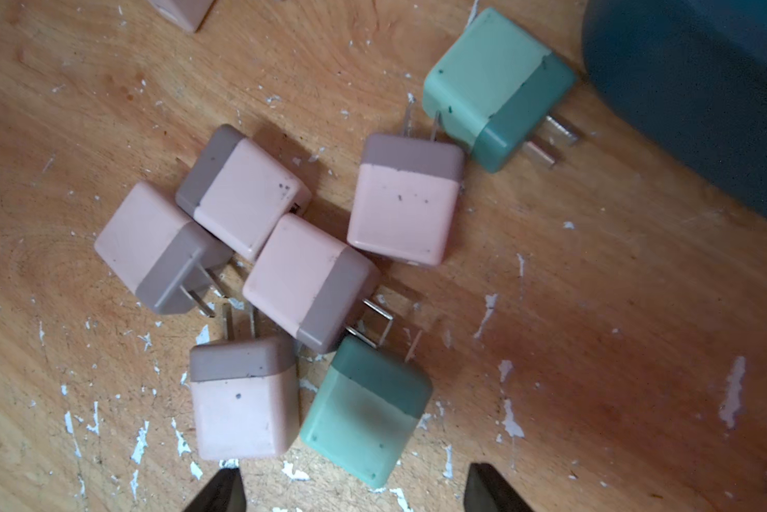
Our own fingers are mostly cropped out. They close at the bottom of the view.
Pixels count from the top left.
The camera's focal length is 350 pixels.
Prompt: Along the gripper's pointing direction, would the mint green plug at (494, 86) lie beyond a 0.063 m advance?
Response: Yep.

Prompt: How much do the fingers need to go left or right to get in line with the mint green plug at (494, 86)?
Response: 0.056 m right.

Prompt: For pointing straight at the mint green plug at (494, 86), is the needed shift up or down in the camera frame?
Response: Up.

